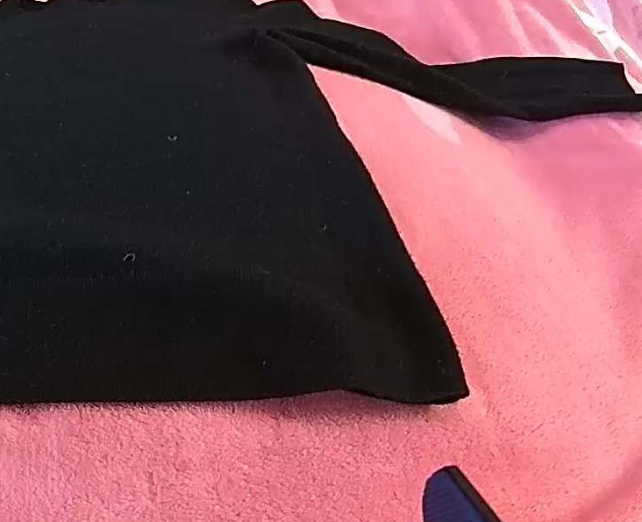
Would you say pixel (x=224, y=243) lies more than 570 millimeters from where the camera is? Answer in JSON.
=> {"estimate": false}
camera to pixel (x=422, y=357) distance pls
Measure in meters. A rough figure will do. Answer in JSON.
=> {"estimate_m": 0.22}
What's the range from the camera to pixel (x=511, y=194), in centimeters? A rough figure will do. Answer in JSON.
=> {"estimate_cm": 37}
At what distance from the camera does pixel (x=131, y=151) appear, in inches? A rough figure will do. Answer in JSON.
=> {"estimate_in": 11}
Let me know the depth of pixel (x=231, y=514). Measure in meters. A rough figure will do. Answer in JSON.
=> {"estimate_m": 0.17}
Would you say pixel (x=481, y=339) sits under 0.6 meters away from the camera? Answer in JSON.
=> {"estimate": true}
